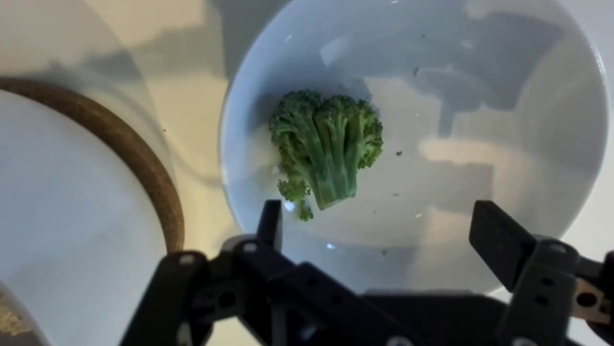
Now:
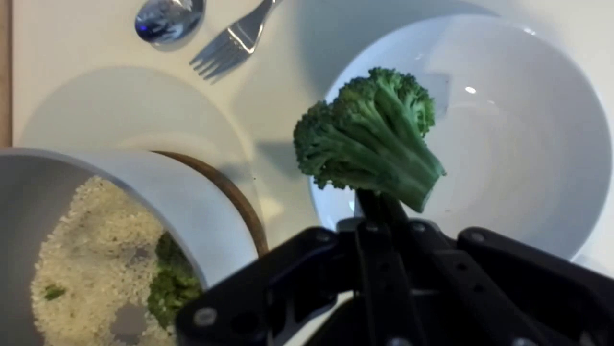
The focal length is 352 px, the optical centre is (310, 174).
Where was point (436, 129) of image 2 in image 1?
[401, 98]
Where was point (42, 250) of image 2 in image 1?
out of view
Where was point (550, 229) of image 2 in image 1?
hidden
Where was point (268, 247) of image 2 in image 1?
[185, 213]
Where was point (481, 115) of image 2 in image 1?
[459, 88]
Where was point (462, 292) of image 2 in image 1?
on the gripper
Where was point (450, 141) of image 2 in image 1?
[415, 115]
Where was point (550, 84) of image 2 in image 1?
[554, 69]
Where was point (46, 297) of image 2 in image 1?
out of view
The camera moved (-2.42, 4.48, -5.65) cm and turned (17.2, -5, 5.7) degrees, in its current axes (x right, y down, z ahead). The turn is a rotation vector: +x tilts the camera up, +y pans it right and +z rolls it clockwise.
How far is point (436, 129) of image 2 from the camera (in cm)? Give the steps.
Match in image 1: (401, 98)
Lens distortion: small
Corrected for the turn = (401, 98) rotated by (-17.2, 5, -5.7) degrees = (429, 194)
Disparity in y = 194 - 129 = 65 px
Pixels from centre = 194 - 174 = 20 px
Depth = (focal length * move down - pixels from centre * move ahead) / disparity = (352 * 4.48 - 20 * (-5.65)) / 65 = (1576.96 - (-113)) / 65 = 1689.96 / 65 = 26.0 cm
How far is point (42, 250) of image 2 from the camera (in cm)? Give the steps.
Match in image 1: out of view, so can't triangulate
Estimated depth: about 27.8 cm
